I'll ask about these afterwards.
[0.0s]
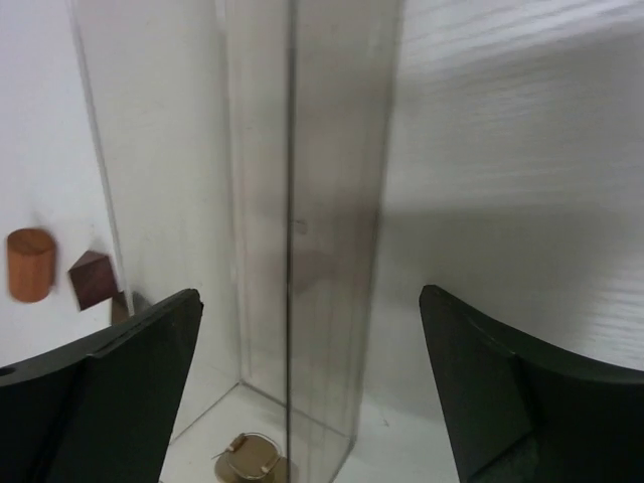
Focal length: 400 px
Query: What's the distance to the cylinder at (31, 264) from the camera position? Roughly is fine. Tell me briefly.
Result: The cylinder at (31, 264) is at a depth of 30 centimeters.
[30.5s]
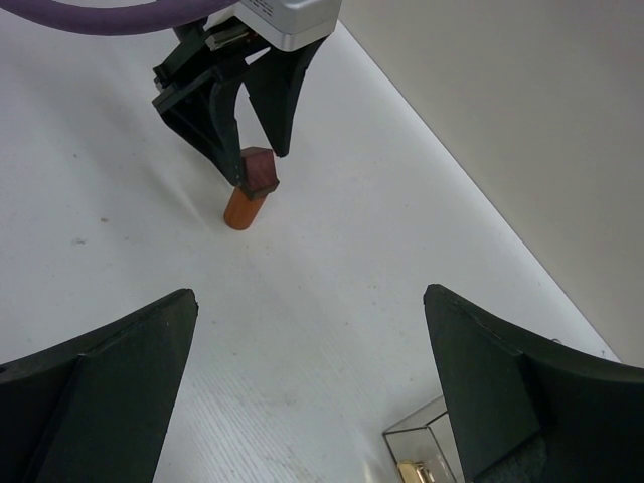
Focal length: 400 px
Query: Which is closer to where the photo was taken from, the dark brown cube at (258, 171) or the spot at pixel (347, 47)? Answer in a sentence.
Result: Of the spot at pixel (347, 47) and the dark brown cube at (258, 171), the one nearer the lens is the dark brown cube at (258, 171).
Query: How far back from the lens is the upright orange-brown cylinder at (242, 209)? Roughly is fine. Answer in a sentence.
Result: The upright orange-brown cylinder at (242, 209) sits 37 centimeters from the camera.
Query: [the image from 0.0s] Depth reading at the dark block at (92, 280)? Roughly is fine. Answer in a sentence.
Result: Along the camera's viewing axis, the dark block at (92, 280) is 27 centimeters out.
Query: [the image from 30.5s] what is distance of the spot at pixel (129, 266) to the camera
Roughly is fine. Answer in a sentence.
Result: Relative to the camera, the spot at pixel (129, 266) sits at a depth of 33 centimeters.
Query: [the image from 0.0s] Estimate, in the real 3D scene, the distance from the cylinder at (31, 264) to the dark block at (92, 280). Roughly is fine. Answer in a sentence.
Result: The real-world distance between the cylinder at (31, 264) and the dark block at (92, 280) is approximately 7 centimeters.
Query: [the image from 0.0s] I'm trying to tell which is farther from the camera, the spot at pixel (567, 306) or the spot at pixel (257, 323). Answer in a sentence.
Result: Between the spot at pixel (567, 306) and the spot at pixel (257, 323), the one lying at greater depth is the spot at pixel (257, 323).
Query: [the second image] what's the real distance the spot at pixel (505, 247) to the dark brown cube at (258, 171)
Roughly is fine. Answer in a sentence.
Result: The spot at pixel (505, 247) and the dark brown cube at (258, 171) are 40 centimeters apart.
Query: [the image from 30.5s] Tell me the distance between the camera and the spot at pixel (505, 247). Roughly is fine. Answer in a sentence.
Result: The range from the camera to the spot at pixel (505, 247) is 57 centimeters.
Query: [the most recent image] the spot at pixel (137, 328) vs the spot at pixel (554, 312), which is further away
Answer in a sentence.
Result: Ranking the spot at pixel (137, 328) and the spot at pixel (554, 312) by depth, the farther comes out as the spot at pixel (554, 312).
